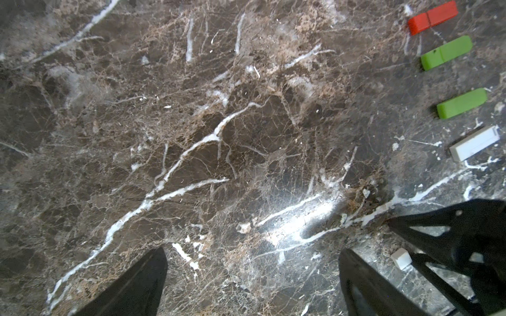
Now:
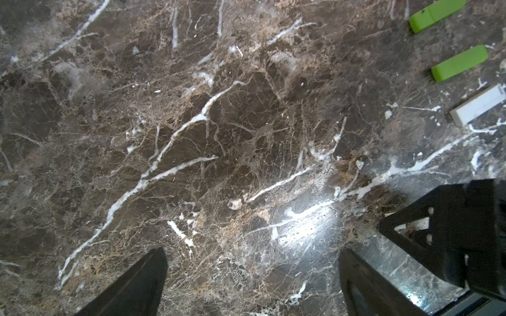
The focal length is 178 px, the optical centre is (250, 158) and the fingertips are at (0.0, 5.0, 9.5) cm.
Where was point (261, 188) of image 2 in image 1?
[271, 213]
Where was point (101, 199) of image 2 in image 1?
[100, 218]
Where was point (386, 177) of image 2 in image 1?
[389, 206]
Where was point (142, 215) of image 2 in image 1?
[145, 237]
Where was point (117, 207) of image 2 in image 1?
[117, 227]
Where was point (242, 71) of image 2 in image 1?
[258, 93]
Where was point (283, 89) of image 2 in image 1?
[298, 115]
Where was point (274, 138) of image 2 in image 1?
[286, 163]
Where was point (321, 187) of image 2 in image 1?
[328, 213]
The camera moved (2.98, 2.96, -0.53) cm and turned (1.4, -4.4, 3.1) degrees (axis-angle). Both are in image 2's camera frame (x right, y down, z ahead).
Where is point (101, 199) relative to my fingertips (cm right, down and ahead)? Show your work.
Match in image 1: (100, 218)
Lens distortion: small
Corrected for the turn = (100, 218) rotated by (-1.4, 4.4, -3.1) degrees = (124, 227)
Shift in y = 227 - 199 = 28 px
Pixels from centre = 227 - 158 = 69 px
Depth = (focal length × move down - pixels from centre × move ahead) / shift = (178 × 2.96 - 69 × (-0.53)) / 28 = (526.88 - (-36.57)) / 28 = 563.45 / 28 = 20.1 cm
Right of the camera ≈ -16.9 cm
Down from the camera ≈ 4.4 cm
Offset = (right, down, depth) - fingertips = (-16.9, 4.4, 20.1) - (0.0, 5.0, 9.5) = (-16.9, -0.6, 10.6) cm
Between the fingers? no
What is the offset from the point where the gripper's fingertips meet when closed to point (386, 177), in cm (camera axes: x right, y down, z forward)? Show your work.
Match in image 1: (389, 206)
Lens distortion: small
Corrected for the turn = (389, 206) rotated by (-1.4, 4.4, -3.1) degrees = (416, 206)
Shift in x = 416 - 386 = 30 px
Pixels from centre = 416 - 250 = 166 px
Depth = (focal length × move right - pixels from centre × move ahead) / shift = (178 × 2.98 - 166 × (-0.53)) / 30 = (530.44 - (-87.98)) / 30 = 618.42 / 30 = 20.6 cm
Right of the camera = (x - centre x) × depth / focal length = (386 - 250) × 20.6 / 178 = 15.7 cm
Down from the camera = (y - centre y) × depth / focal length = (177 - 158) × 20.6 / 178 = 2.2 cm
Offset = (right, down, depth) - fingertips = (15.7, 2.2, 20.6) - (0.0, 5.0, 9.5) = (15.7, -2.8, 11.1) cm
Between the fingers? no
